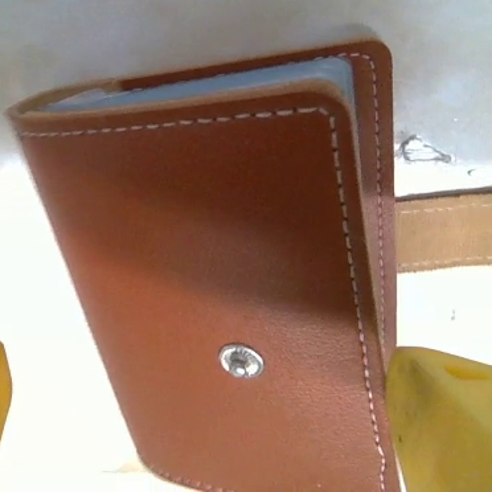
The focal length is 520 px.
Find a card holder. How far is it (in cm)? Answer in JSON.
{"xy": [221, 221], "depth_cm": 9.9}
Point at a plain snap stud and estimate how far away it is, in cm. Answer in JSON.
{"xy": [238, 360], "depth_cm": 11.4}
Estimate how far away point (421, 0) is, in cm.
10.8
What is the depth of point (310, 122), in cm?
8.8
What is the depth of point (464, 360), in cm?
8.2
